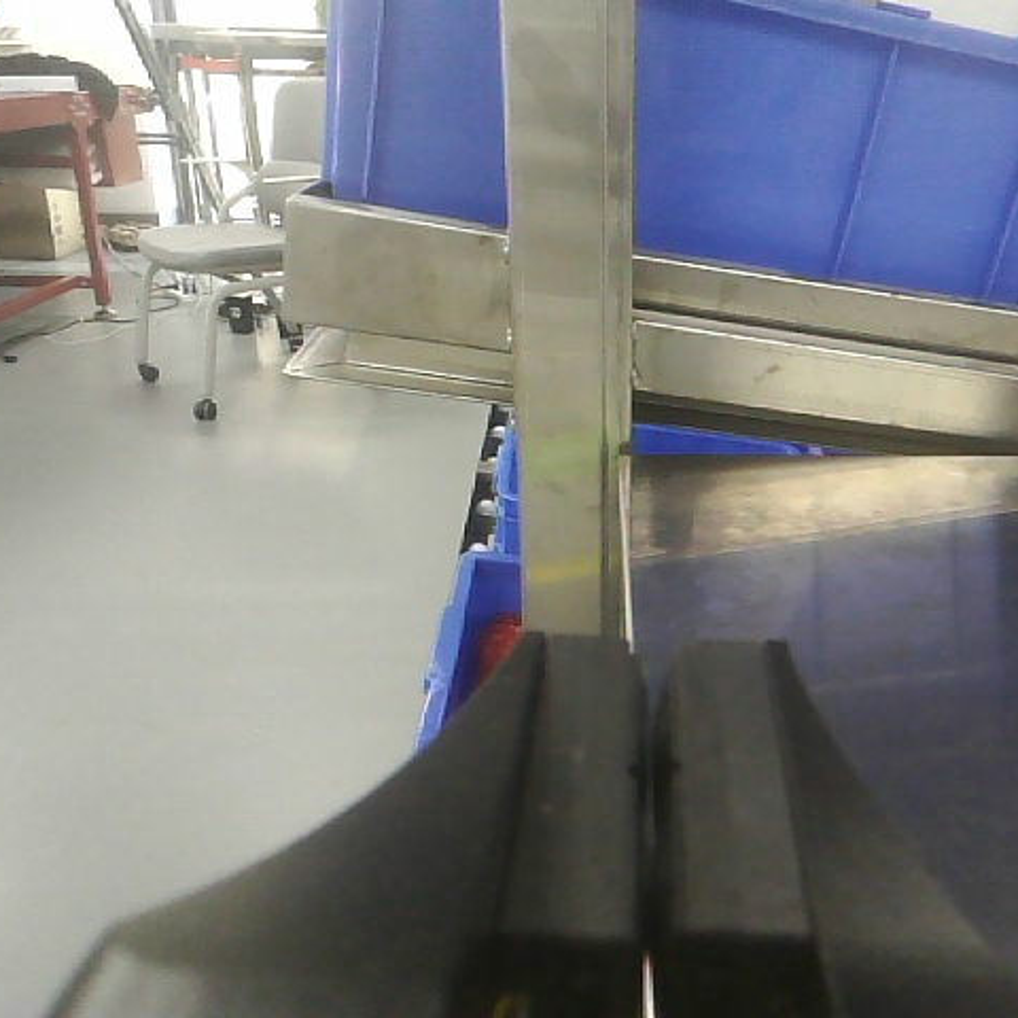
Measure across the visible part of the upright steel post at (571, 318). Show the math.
Real size ≈ 6.4 cm
Opposite edges: (512, 318), (633, 318)
Apparent size = 633 − 512 = 121 px
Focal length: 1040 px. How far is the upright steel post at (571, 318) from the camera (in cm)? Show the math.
Depth = focal length × real size ÷ apparent size = 1040 × 6.4 ÷ 121 = 55.0 cm
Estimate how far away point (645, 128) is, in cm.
60.1
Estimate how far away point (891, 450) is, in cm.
60.7
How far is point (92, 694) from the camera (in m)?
1.764
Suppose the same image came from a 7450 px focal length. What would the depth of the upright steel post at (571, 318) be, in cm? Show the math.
Depth = focal length × real size ÷ apparent size = 7450 × 6.4 ÷ 121 = 394.0 cm
